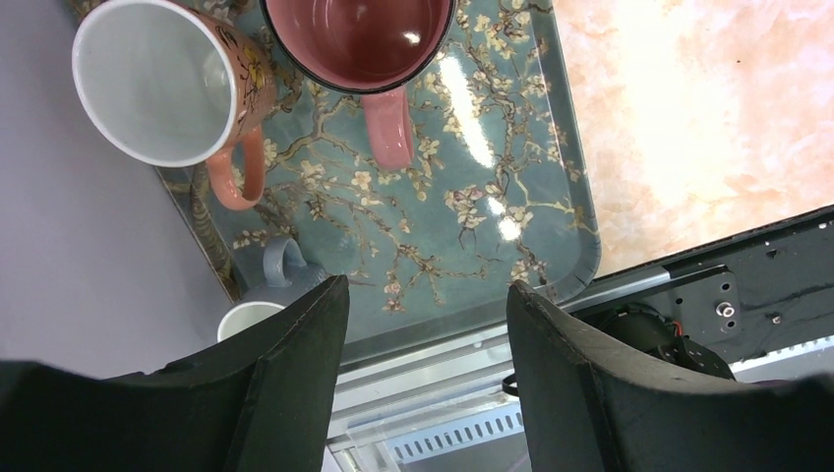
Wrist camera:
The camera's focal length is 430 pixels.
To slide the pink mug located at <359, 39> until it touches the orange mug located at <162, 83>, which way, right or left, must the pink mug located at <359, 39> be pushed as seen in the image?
left
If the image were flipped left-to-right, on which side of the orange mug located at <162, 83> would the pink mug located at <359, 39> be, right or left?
left
